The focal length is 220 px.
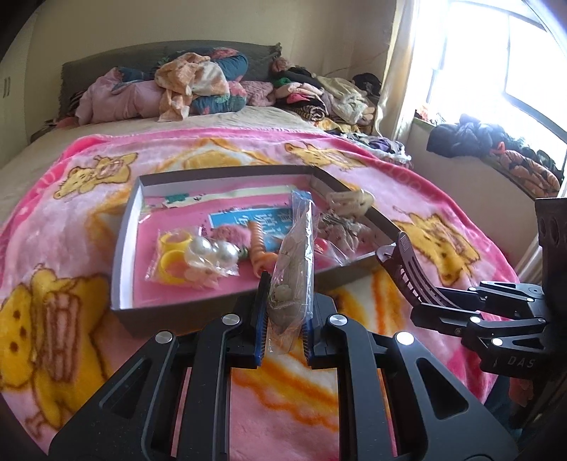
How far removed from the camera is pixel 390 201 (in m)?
0.40

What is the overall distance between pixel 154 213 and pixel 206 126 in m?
0.65

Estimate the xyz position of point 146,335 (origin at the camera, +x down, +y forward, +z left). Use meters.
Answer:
(0.085, 0.129, 0.106)

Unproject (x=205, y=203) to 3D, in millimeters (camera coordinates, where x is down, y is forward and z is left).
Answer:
(-32, 292, 109)

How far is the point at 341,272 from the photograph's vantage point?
7.32 inches

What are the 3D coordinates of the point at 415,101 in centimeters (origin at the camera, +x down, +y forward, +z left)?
(-109.3, 142.6, -116.8)

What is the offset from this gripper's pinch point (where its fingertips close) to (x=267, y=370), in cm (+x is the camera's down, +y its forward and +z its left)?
(7.1, 0.5, 1.1)

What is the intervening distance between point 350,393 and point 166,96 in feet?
4.02

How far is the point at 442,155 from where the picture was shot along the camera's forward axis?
4.256ft

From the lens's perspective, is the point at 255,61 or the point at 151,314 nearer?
the point at 151,314

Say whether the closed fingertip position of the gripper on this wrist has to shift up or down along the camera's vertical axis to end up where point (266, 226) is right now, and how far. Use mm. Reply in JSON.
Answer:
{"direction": "up", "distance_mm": 34}

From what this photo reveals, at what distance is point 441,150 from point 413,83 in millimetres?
626

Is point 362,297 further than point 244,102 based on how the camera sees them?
No

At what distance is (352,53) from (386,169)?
2415 mm

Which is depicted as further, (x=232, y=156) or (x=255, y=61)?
(x=255, y=61)

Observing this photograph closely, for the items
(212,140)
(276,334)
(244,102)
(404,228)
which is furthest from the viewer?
(244,102)

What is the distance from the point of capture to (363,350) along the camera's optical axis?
0.06 meters

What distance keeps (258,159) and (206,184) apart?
194 millimetres

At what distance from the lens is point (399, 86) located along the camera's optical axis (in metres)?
1.37

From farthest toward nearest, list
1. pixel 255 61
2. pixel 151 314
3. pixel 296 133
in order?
pixel 255 61 → pixel 296 133 → pixel 151 314

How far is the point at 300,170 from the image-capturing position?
38.1cm

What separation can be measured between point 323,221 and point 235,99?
3.587ft

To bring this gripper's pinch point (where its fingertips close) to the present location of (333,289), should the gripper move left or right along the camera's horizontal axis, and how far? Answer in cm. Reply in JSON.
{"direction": "right", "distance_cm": 5.0}

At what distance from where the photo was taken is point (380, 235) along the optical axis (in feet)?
0.88

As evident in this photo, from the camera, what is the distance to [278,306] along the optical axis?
82 mm

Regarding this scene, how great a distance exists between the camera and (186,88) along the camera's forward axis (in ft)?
2.82

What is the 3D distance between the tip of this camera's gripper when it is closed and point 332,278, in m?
0.07
